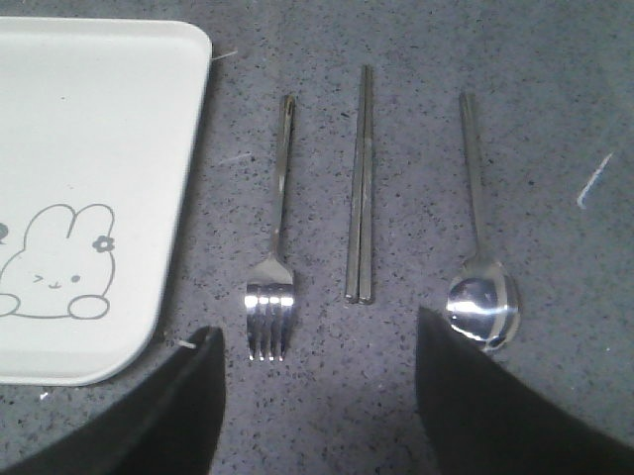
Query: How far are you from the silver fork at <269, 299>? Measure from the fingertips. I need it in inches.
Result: 5.5 inches
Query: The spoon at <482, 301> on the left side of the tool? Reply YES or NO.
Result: NO
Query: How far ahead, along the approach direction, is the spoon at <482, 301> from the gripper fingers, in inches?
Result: 5.1 inches
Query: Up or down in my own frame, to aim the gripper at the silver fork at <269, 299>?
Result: down
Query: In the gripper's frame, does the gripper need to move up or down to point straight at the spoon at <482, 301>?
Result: down
